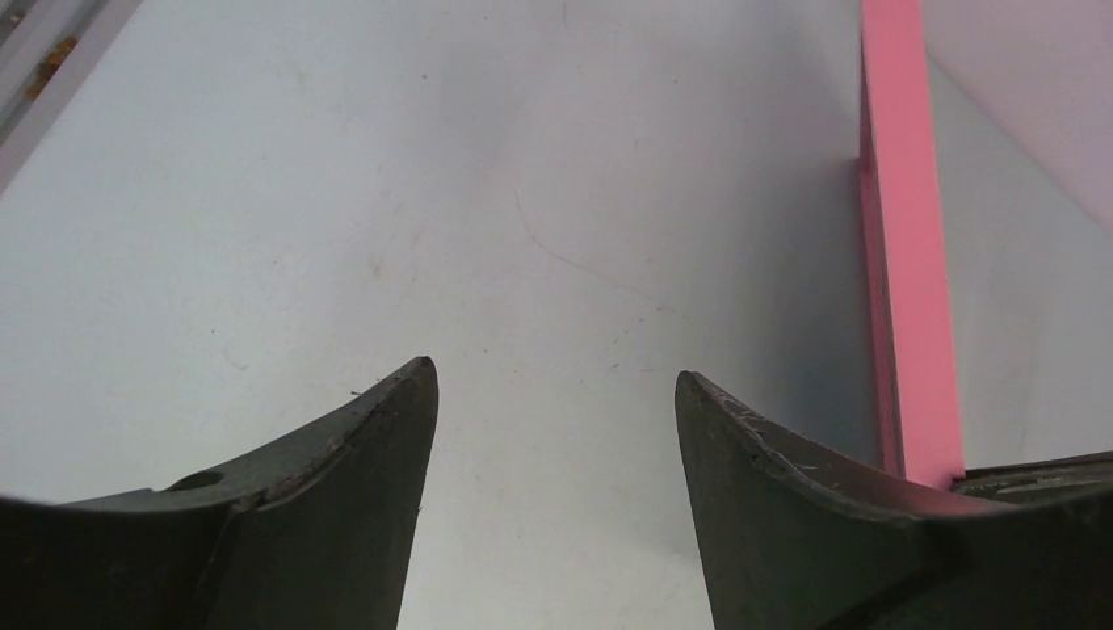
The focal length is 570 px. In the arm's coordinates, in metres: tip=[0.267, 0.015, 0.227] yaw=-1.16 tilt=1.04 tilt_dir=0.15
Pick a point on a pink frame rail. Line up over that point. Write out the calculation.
Pink frame rail: at (902, 215)
Where the gripper would land: (412, 379)
Error right in the picture: about 0.160 m
Error up in the picture: about 0.068 m
Picture right, in the arm's axes = (cos(yaw), sin(yaw)) = (cos(-1.16), sin(-1.16)) = (0.399, -0.917)
Picture up, in the arm's axes = (-sin(yaw), cos(yaw)) = (0.917, 0.399)
Move = error right * picture right + error up * picture up = 0.160 * (0.399, -0.917) + 0.068 * (0.917, 0.399) = (0.126, -0.120) m
New position = tip + move = (0.267, 0.015) + (0.126, -0.120) = (0.393, -0.105) m
Length of the move = sqrt(0.126^2 + (-0.120)^2) = 0.174 m
Already lined up (within 0.02 m)? 0.174 >= 0.02, so no
